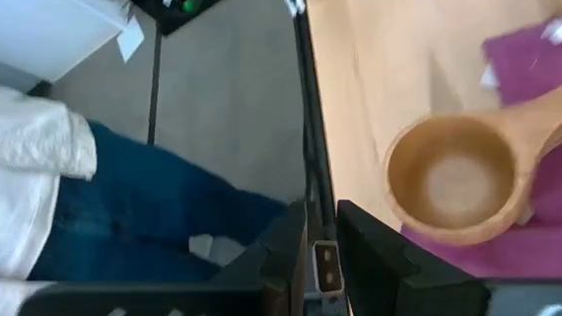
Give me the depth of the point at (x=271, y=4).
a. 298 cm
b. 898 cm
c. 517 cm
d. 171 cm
d.
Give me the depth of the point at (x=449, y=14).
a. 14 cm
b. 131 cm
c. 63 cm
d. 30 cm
d.
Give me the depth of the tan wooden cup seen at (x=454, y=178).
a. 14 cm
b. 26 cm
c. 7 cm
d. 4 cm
b.
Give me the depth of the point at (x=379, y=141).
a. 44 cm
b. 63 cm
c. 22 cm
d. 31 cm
d.
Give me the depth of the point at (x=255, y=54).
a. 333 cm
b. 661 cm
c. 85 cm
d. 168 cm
d.
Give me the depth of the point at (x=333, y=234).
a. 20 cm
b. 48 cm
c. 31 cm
c.
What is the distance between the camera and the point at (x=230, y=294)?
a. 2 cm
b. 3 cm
b.
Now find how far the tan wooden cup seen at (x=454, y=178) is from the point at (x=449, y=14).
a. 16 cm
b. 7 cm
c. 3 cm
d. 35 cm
a.
